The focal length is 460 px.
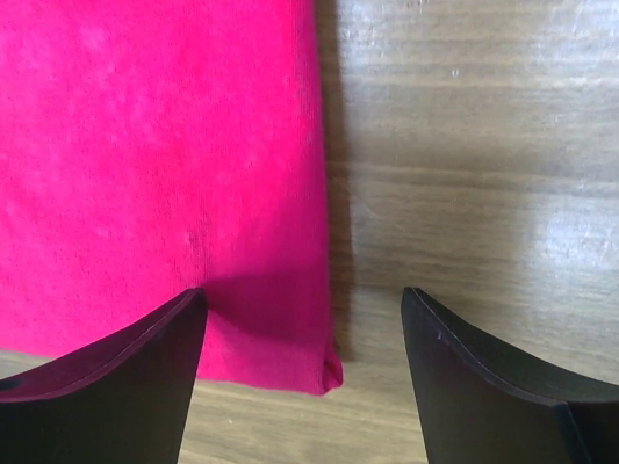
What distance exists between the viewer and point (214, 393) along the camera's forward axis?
0.20 m

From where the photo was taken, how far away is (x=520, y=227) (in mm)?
131

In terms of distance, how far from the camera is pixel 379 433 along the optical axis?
0.18m

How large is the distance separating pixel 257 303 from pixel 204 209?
0.115 feet

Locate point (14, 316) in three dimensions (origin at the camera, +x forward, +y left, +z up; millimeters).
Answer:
(179, 115, -33)

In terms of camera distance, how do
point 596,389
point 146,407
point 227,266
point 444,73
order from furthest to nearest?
point 227,266, point 444,73, point 146,407, point 596,389

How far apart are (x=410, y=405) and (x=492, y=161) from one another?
9.5 cm

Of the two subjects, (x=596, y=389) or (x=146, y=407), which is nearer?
(x=596, y=389)

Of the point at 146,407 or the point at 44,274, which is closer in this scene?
the point at 146,407

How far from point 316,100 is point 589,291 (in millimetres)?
98

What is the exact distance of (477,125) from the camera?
0.408 feet

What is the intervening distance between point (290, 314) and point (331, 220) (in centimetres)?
3.3

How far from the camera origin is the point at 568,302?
134mm

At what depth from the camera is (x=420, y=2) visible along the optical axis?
11.8 centimetres

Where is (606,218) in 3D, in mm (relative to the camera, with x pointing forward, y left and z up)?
(123, -82, 4)

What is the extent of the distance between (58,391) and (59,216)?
10.6 centimetres

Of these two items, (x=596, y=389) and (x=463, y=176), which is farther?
(x=463, y=176)

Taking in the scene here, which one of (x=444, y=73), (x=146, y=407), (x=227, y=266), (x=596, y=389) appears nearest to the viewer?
(x=596, y=389)

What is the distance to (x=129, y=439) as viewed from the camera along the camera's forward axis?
0.297 feet

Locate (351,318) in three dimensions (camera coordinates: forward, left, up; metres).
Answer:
(0.161, -0.015, -0.031)

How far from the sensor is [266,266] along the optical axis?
14.6 cm

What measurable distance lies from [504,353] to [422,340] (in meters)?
0.03

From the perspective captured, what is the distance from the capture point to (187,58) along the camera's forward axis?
13.2cm
